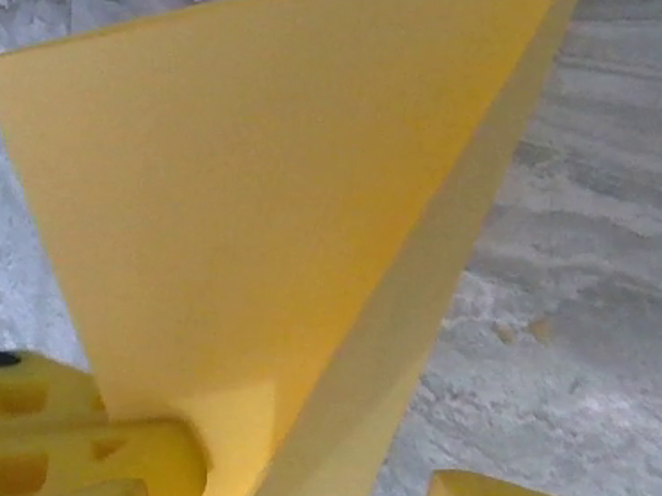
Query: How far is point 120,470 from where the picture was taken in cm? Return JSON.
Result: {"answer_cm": 10.2}
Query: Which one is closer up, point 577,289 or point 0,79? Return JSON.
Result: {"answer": "point 0,79"}
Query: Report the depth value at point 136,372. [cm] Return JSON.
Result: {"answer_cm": 10.7}
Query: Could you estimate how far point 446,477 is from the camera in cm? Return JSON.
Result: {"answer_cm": 9.0}
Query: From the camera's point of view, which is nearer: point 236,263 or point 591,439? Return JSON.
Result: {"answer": "point 236,263"}
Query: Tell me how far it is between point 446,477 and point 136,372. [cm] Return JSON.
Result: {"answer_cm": 4.9}
